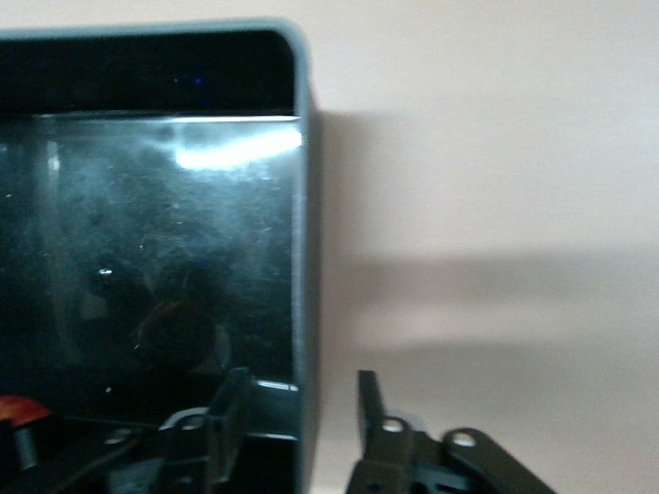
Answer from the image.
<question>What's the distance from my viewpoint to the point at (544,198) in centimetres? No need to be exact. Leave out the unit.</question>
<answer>24</answer>
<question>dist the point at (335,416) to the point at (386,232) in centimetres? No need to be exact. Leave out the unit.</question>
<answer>13</answer>
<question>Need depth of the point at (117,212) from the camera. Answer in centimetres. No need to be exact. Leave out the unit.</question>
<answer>27</answer>
